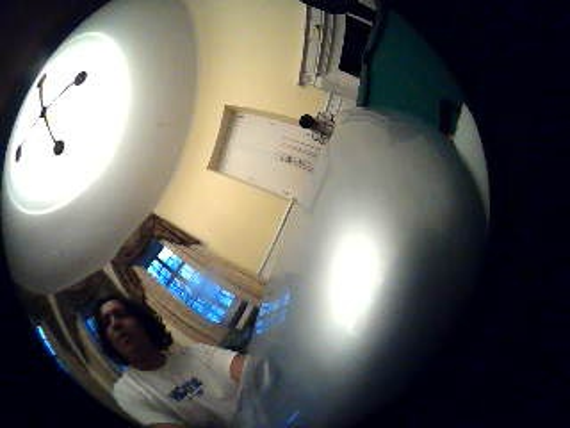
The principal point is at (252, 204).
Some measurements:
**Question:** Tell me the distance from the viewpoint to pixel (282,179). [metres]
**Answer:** Roughly 2.70 m.

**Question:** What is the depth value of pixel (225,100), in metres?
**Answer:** Roughly 2.44 m.

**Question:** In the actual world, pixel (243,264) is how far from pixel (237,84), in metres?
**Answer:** Roughly 3.56 m.

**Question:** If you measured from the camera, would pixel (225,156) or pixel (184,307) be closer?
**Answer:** Pixel (184,307).

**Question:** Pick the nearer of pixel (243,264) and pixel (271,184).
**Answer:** Pixel (243,264).

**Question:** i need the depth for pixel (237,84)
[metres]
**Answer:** Roughly 2.22 m.

